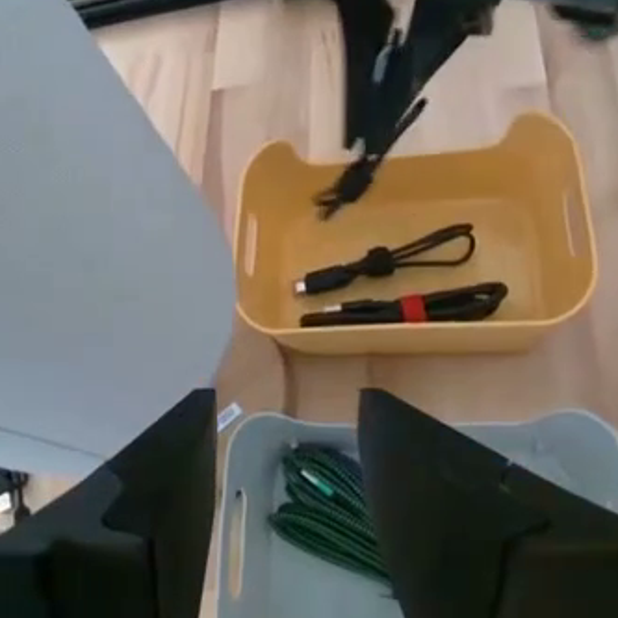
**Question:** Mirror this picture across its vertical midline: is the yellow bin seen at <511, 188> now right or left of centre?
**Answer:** left

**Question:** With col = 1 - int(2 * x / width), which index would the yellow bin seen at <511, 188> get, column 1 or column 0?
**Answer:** column 0

